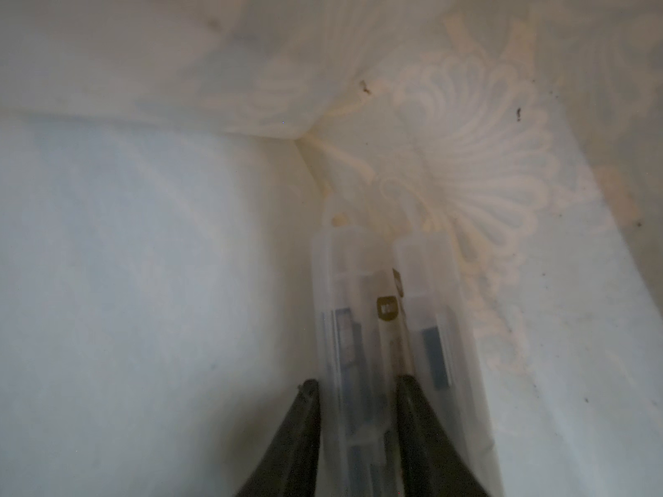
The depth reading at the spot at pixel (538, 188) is 10.2 cm.
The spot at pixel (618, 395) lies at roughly 9.7 cm from the camera.
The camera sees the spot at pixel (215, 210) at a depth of 10.0 cm.
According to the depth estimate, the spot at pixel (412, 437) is 7.9 cm from the camera.
